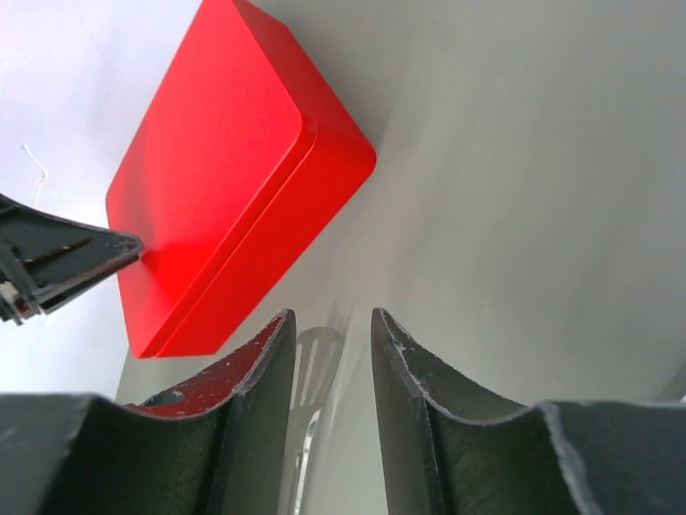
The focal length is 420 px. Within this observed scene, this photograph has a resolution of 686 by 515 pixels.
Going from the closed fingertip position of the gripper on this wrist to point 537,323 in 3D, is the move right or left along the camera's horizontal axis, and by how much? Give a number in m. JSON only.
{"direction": "right", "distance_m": 0.094}

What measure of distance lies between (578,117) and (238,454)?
201 millimetres

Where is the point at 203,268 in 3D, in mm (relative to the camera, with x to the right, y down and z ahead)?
(-92, 5, 276)

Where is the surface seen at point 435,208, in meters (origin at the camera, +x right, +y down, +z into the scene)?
(0.053, -0.030, 0.238)

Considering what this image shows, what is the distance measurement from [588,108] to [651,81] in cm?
2.4

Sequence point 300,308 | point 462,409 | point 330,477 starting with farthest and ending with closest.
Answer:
point 300,308
point 330,477
point 462,409

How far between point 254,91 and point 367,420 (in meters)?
0.213

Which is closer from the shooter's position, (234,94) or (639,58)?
(639,58)

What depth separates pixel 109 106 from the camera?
47.6 centimetres

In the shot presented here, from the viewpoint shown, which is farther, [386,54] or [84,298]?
[84,298]

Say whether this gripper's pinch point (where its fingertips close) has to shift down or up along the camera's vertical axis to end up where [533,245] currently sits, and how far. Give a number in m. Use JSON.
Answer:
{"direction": "up", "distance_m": 0.028}

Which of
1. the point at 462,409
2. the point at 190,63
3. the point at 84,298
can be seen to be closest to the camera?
the point at 462,409

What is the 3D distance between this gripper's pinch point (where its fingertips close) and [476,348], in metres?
0.098

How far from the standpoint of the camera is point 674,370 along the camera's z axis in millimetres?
157

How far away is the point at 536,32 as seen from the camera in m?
0.209

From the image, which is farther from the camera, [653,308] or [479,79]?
[479,79]

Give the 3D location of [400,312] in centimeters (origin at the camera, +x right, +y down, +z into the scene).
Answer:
(3.4, 3.0, 24.6)

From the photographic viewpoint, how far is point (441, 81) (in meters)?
0.246

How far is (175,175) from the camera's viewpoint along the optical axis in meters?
0.322

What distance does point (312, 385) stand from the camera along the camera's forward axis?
11.32 inches

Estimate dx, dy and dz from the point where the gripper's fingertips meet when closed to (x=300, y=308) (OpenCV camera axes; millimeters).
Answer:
(-27, 14, 157)

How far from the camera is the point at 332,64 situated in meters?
0.316

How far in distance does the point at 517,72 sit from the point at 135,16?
0.441m

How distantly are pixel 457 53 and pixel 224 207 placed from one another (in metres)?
0.167

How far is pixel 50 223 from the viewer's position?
0.956ft

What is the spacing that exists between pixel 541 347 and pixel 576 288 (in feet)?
0.101

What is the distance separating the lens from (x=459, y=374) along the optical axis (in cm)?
8.9
